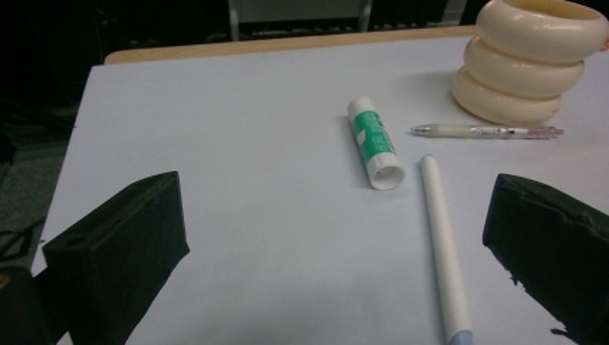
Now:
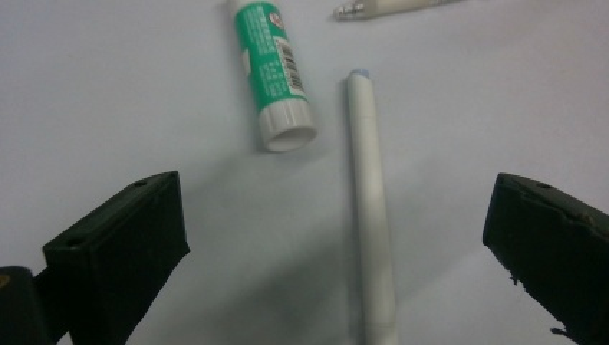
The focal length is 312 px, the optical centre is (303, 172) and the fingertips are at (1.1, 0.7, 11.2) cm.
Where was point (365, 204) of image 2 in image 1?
[437, 223]
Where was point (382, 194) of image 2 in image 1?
[449, 220]
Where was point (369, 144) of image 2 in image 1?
[439, 191]
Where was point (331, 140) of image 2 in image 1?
[410, 190]
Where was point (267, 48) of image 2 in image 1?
[377, 130]
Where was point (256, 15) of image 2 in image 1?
[370, 115]
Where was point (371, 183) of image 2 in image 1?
[440, 211]
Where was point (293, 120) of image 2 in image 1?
[393, 162]
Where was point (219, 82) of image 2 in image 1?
[337, 151]
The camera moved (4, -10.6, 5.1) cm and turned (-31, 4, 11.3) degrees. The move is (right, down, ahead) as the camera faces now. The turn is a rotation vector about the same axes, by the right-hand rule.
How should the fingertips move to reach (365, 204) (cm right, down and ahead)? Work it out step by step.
Same point in image 1: (437, 223)
Lens distortion: small
Corrected for the turn = (437, 223) rotated by (31, -4, -11.3) degrees = (412, 22)
Shift in y = 22 − 204 = -182 px
Pixels from centre = 22 − 172 = -150 px
Depth = (focal length × move down − pixels from centre × move ahead) / shift = (312 × (-10.6) − (-150) × 5.1) / (-182) = (-3307.2 − (-765)) / (-182) = -2542.2 / (-182) = 14.0 cm
Right of the camera = (x − centre x) × depth / focal length = (365 − 303) × 14.0 / 312 = 2.8 cm
Down from the camera = (y − centre y) × depth / focal length = (204 − 172) × 14.0 / 312 = 1.4 cm
From the fingertips = (right, down, depth) − fingertips = (2.8, 1.4, 14.0) − (1.1, 0.7, 11.2) = (1.7, 0.7, 2.8) cm
Between the fingers? no
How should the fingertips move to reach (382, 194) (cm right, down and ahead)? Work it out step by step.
Same point in image 1: (449, 220)
Lens distortion: small
Corrected for the turn = (449, 220) rotated by (31, -4, -11.3) degrees = (424, 16)
Shift in y = 16 − 194 = -178 px
Pixels from centre = 16 − 172 = -156 px
Depth = (focal length × move down − pixels from centre × move ahead) / shift = (312 × (-10.6) − (-156) × 5.1) / (-178) = (-3307.2 − (-795.6)) / (-178) = -2511.6 / (-178) = 14.1 cm
Right of the camera = (x − centre x) × depth / focal length = (382 − 303) × 14.1 / 312 = 3.6 cm
Down from the camera = (y − centre y) × depth / focal length = (194 − 172) × 14.1 / 312 = 1.0 cm
From the fingertips = (right, down, depth) − fingertips = (3.6, 1.0, 14.1) − (1.1, 0.7, 11.2) = (2.5, 0.3, 2.9) cm
Between the fingers? no
